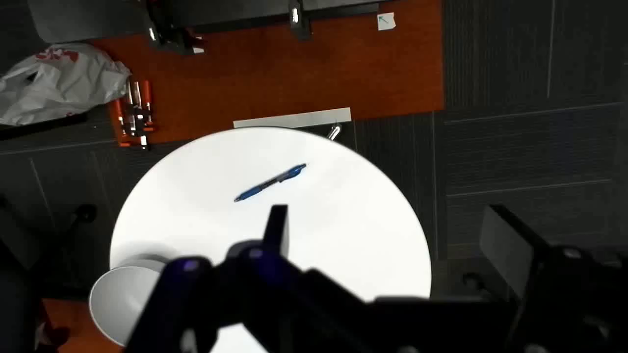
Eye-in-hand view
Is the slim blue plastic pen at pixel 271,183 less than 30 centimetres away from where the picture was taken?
No.
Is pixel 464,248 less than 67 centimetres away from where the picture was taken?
No.
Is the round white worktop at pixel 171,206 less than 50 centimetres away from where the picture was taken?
No.
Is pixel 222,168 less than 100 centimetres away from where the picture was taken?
Yes.
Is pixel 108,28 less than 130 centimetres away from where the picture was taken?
Yes.
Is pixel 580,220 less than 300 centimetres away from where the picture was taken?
Yes.
